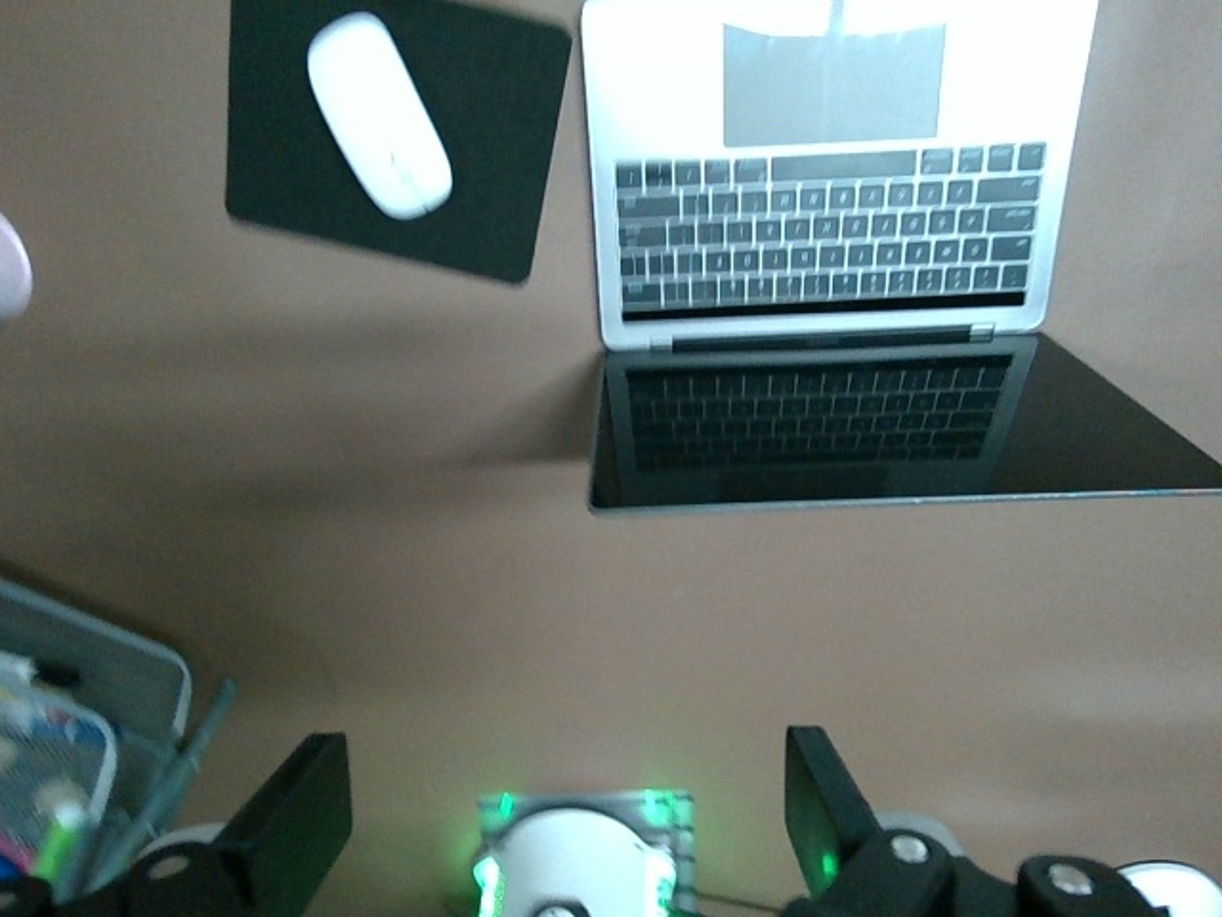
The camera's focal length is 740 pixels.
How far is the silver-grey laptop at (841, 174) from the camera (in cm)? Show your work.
Real span: about 30.2 cm
Endpoints: (592, 174), (1066, 174)
Apparent span = 1066 - 592 = 474 px
Depth = focal length * real span / apparent span = 740 * 30.2 / 474 = 47.1 cm
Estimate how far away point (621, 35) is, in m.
0.444
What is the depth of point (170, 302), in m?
0.516
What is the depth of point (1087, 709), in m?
0.622
